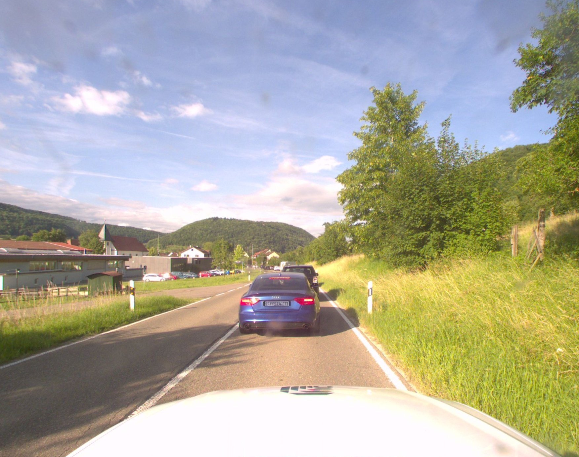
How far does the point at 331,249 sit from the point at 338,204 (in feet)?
97.7

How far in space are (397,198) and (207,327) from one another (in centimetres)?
1369

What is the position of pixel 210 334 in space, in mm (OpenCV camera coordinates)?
(-1755, 2357, 7041)

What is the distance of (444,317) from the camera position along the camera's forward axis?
21.5 feet

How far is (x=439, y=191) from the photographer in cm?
1569

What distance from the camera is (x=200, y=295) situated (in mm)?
18250

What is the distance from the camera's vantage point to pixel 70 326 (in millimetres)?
7346

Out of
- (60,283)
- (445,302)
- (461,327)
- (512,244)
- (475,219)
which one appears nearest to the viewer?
(461,327)

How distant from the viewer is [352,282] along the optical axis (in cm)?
2099

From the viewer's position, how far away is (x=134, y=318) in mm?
9296

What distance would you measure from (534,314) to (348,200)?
790 inches

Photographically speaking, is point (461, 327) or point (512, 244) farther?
point (512, 244)

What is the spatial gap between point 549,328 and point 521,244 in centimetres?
1047

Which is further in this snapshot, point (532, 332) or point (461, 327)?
point (461, 327)

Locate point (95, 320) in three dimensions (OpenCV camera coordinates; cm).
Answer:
(-485, 229, 804)

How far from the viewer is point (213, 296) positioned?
16.4 meters

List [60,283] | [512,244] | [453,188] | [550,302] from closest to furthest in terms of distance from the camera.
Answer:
[550,302] < [512,244] < [453,188] < [60,283]

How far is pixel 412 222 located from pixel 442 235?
2153 millimetres

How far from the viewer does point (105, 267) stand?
220ft

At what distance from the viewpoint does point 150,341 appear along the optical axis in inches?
257

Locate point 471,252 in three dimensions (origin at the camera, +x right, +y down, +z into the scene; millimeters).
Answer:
(8300, 1060, 14187)

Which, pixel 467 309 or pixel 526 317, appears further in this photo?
pixel 467 309

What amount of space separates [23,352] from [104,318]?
2.77m
